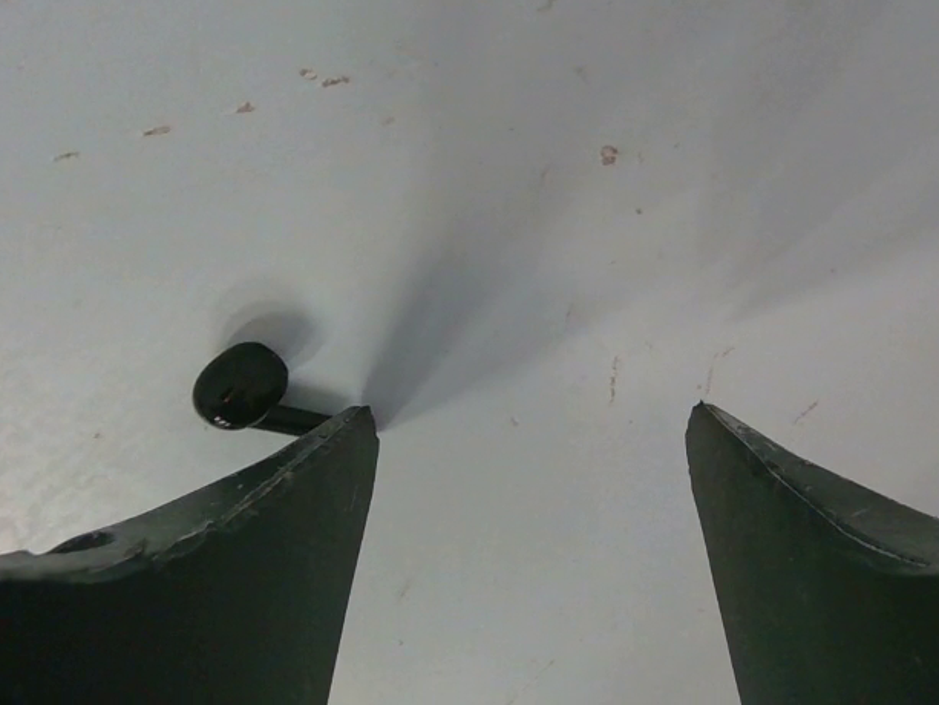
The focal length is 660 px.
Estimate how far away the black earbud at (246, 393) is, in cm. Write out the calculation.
Actual size ≈ 2.0 cm
Opposite edges: (216, 357), (277, 431)
Apparent size = √((277 - 216)² + (431 - 357)²) = 96 px
Distance from the camera = focal length × actual size / apparent size = 660 × 2.0 / 96 = 13.8 cm
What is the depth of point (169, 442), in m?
0.139
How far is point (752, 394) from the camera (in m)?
0.186
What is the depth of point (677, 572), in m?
0.213
